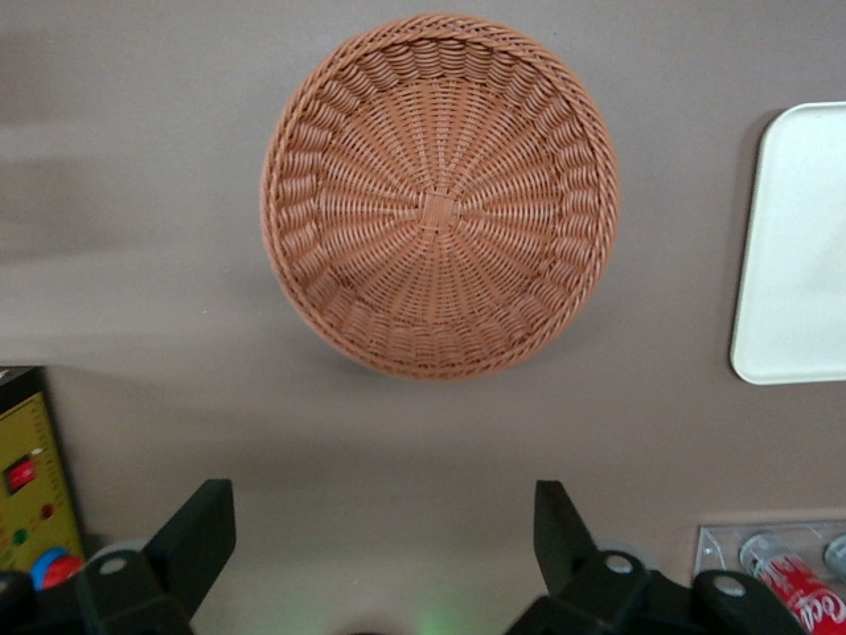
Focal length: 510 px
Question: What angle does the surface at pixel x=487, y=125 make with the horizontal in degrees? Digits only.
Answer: 1

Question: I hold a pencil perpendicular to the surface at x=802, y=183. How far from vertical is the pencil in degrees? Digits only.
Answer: 1

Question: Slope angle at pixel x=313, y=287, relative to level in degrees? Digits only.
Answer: 65

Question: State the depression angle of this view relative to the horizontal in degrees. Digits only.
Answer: 73

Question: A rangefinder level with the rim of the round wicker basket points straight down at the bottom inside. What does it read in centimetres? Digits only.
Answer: 5

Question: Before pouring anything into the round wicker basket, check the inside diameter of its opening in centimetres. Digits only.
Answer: 27

